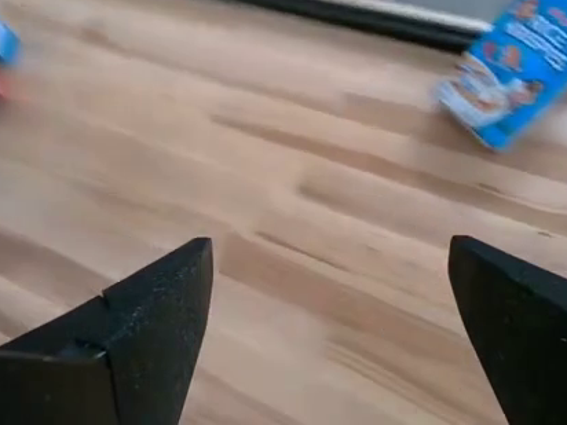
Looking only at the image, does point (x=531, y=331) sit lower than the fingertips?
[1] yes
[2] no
1
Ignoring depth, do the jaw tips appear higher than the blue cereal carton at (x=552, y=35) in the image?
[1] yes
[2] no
2
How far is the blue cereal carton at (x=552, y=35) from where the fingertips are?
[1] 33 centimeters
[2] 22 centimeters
1
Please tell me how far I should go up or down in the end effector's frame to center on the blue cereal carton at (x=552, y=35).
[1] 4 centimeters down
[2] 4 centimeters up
2
